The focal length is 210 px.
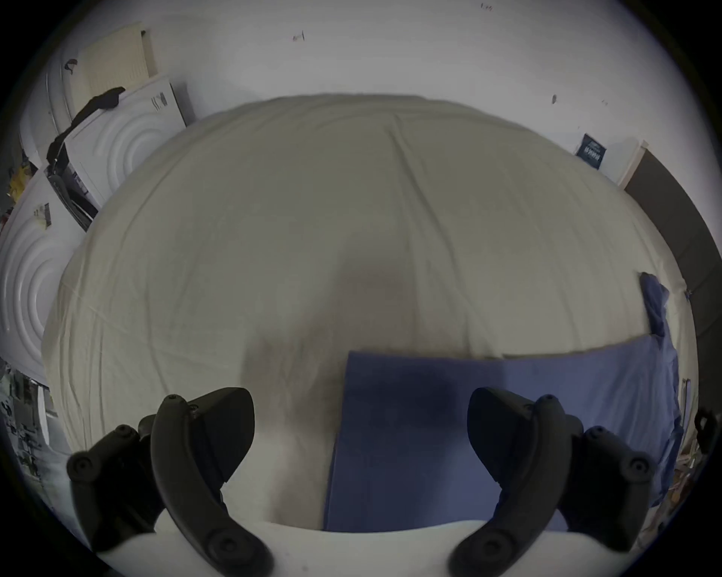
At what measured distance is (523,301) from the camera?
14.6 centimetres

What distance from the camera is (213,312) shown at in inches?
5.76

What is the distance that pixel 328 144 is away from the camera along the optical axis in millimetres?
266

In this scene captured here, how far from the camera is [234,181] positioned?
0.233 metres

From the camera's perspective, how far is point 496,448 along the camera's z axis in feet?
0.177

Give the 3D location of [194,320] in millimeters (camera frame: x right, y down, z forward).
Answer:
(-140, 26, 143)

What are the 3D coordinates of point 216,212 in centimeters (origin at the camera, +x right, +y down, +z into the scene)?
(-17.1, -9.1, 20.4)

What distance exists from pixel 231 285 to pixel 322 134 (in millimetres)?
286

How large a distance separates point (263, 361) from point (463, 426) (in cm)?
13.8

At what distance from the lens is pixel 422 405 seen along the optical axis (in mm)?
115

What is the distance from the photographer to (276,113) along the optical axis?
1.278ft

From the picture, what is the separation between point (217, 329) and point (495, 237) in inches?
10.11

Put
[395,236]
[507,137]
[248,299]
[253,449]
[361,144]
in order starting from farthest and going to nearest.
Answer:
[507,137], [361,144], [395,236], [248,299], [253,449]

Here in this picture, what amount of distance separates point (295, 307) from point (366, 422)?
9.0cm

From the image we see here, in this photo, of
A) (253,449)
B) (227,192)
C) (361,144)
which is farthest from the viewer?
(361,144)

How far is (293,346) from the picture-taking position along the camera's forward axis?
135 mm

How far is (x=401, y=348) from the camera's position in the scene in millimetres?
133

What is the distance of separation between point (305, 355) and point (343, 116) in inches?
17.35

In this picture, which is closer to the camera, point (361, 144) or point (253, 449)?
point (253, 449)

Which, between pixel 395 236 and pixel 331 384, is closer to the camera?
pixel 331 384

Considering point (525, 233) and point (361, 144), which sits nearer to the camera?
point (525, 233)

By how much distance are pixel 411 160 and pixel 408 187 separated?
6.6 cm

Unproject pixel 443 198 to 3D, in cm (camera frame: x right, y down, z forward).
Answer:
(8.7, -9.5, 20.2)
